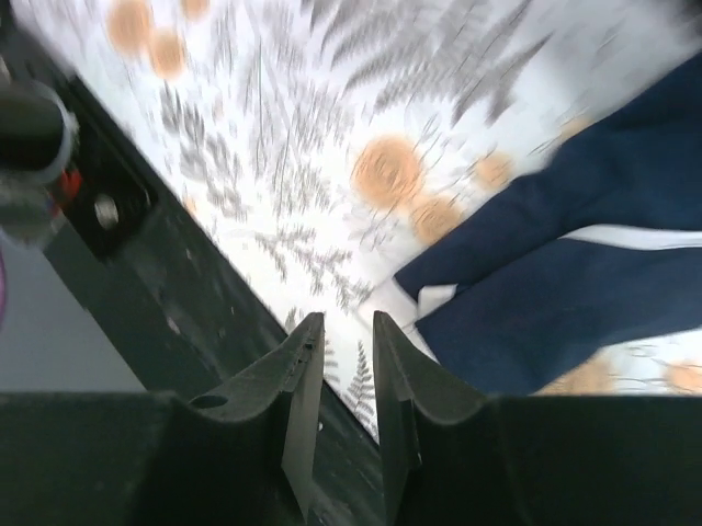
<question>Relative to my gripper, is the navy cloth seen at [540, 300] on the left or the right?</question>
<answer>right</answer>
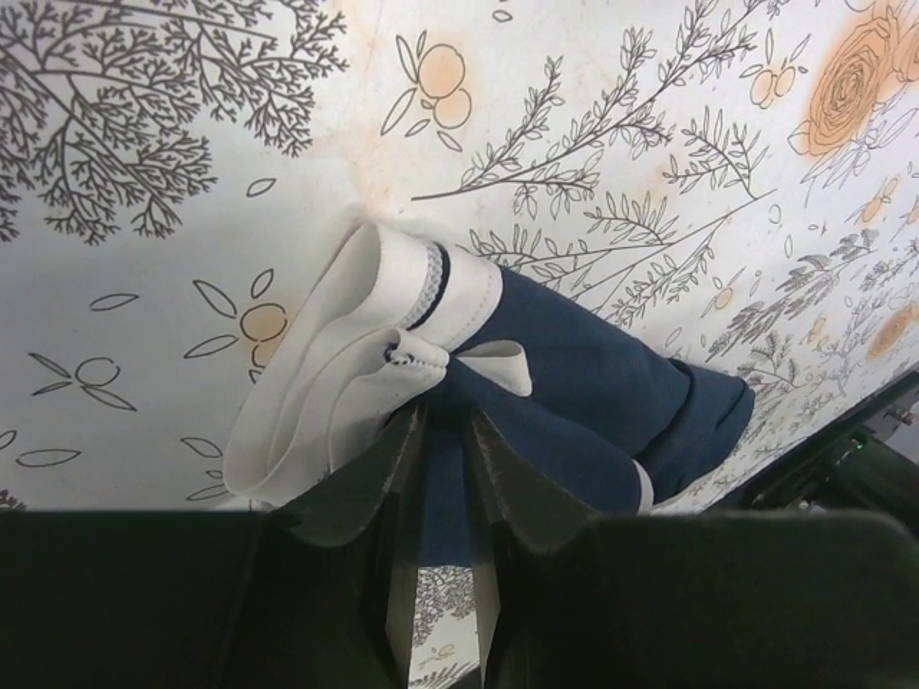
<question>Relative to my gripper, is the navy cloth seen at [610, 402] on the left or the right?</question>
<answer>right</answer>
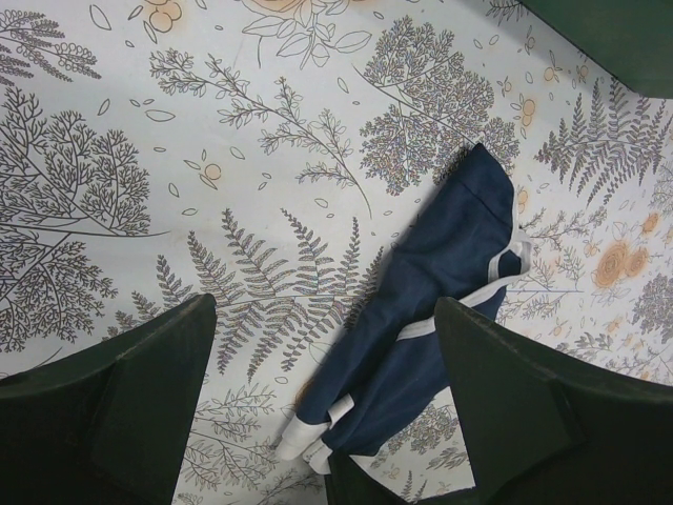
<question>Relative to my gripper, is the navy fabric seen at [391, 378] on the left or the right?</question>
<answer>right</answer>
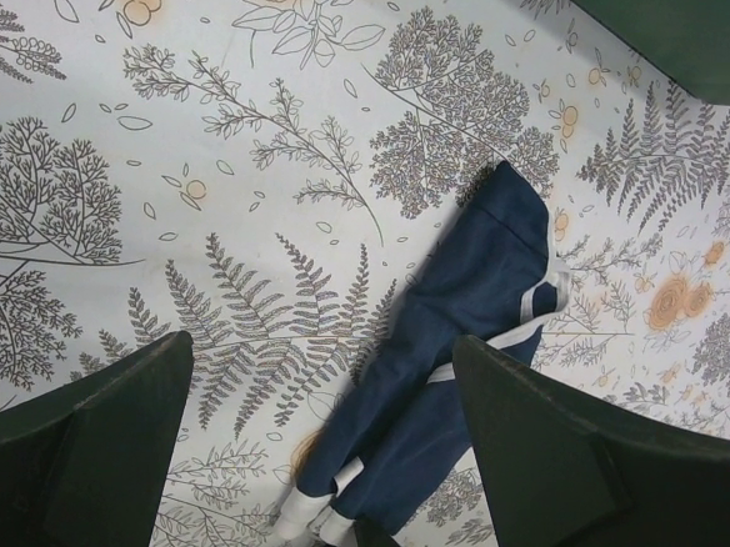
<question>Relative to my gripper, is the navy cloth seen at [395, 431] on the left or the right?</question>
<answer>right</answer>
